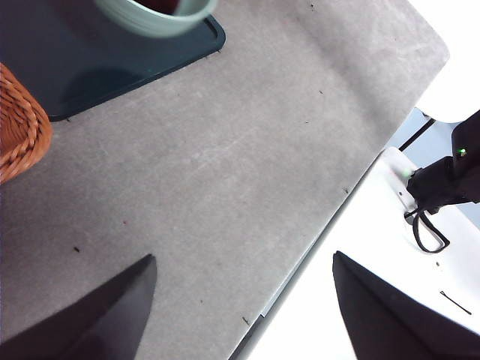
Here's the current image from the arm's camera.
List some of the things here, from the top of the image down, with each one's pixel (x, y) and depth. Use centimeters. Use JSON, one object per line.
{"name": "dark gray tray", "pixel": [72, 58], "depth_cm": 34.1}
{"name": "wicker basket", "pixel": [26, 131], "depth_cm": 23.9}

